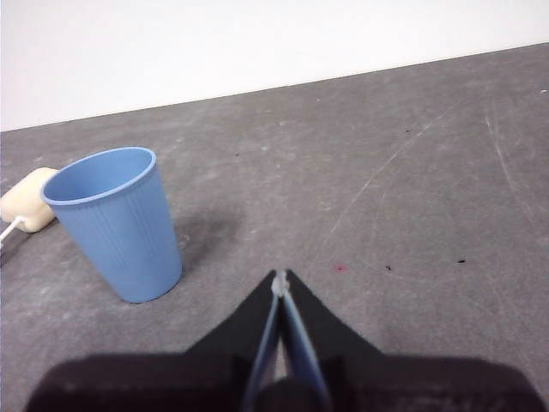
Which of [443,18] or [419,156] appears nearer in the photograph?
[419,156]

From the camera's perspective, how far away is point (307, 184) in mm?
417

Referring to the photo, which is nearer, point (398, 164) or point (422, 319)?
point (422, 319)

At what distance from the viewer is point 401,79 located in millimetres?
639

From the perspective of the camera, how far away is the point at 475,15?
647 mm

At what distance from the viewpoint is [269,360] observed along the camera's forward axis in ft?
0.345

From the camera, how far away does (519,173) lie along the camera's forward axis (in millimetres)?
359

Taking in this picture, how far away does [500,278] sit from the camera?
26.4 centimetres

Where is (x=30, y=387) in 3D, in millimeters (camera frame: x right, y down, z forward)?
(-170, 124, 262)

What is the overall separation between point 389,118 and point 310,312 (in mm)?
466

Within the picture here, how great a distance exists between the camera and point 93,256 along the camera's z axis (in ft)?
0.860

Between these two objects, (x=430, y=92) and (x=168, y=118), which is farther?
(x=168, y=118)

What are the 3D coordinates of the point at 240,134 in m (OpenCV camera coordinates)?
(-0.061, -0.106, 0.579)

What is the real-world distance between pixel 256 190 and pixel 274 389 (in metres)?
0.355

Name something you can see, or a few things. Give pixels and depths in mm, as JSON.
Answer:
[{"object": "cup", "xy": [116, 224], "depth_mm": 253}]

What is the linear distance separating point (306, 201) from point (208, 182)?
140mm

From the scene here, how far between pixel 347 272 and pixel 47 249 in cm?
31.5

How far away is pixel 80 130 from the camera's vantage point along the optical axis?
0.747 meters
